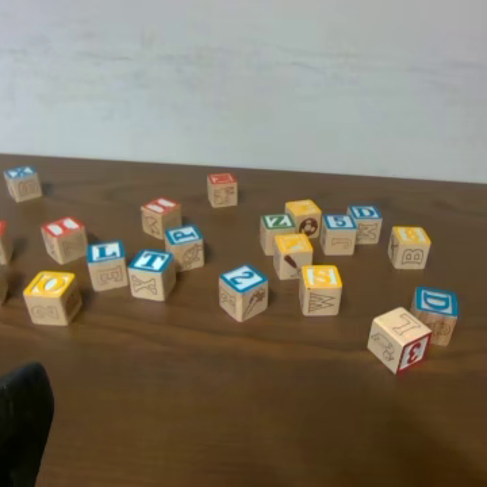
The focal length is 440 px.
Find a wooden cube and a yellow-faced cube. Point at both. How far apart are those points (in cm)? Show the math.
Wooden cube: at (401, 336), depth ≈ 30.3 cm
Yellow-faced cube: at (410, 238), depth ≈ 40.8 cm
Difference in the image plane ≈ 7.9 cm
Depth difference = 40.8 - 30.3 = 10.5 cm
Total distance = √(difference in the image plane² + depth difference²) = √(7.9² + 10.5²) = 13.1 cm
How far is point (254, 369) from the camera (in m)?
0.31
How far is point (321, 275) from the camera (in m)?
0.36
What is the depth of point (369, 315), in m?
0.36
